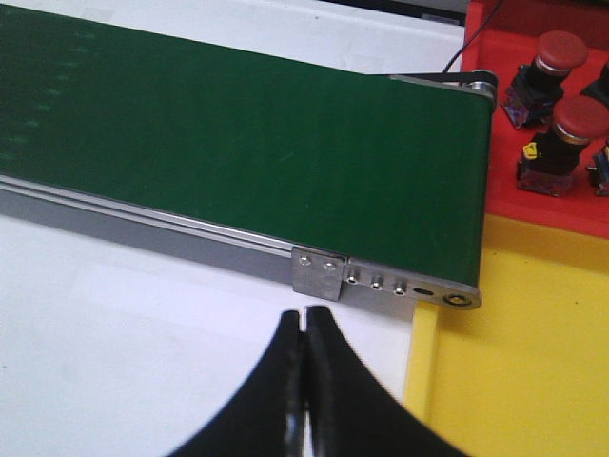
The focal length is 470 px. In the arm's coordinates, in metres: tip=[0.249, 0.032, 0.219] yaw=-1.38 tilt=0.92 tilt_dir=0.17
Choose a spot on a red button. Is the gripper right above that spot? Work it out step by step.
Red button: pixel (561, 49)
Spot straight below the gripper: (305, 449)
Offset right in the picture ≈ 0.195 m
Offset up in the picture ≈ 0.260 m
Picture right, in the arm's axes = (cos(yaw), sin(yaw)) = (cos(-1.38), sin(-1.38)) = (0.190, -0.982)
Picture up, in the arm's axes = (-sin(yaw), cos(yaw)) = (0.982, 0.190)
Move = offset right · picture right + offset up · picture up = 0.195 · (0.190, -0.982) + 0.260 · (0.982, 0.190) = (0.292, -0.142) m
New position = tip + move = (0.249, 0.032) + (0.292, -0.142) = (0.541, -0.110) m
Length of the move = √(0.292² + (-0.142)²) = 0.325 m
Lined up (within 0.02 m)? 0.325 ≥ 0.02, so no
